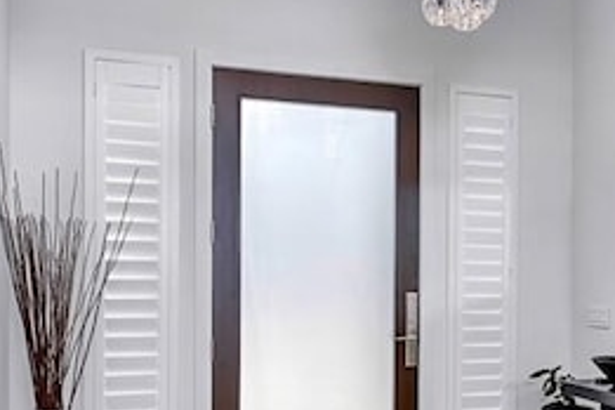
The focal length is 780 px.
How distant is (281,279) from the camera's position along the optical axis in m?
4.22

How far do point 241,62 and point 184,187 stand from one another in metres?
0.73

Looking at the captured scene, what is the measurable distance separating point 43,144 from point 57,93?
0.87 ft

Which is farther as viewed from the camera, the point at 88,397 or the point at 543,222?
the point at 543,222

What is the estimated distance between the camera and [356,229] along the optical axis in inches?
171

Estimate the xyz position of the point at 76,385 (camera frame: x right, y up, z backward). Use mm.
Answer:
(-1077, -858, -3722)

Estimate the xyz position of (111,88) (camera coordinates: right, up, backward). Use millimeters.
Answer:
(-961, 566, -4093)

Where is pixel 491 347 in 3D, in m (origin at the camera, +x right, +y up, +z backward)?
(1.09, -0.84, -4.45)

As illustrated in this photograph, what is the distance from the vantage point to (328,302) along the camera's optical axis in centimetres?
427

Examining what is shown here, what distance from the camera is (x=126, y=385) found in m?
3.94

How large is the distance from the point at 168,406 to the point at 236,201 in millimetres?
1116

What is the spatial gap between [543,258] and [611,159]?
71 centimetres

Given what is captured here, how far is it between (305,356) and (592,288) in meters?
1.73

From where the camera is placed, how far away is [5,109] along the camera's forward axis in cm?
391

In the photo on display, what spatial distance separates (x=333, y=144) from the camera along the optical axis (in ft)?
14.3

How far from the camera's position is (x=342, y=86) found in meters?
4.39

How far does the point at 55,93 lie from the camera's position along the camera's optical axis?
405 cm

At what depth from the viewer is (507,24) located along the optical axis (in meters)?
4.66

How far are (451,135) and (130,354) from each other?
2.13m
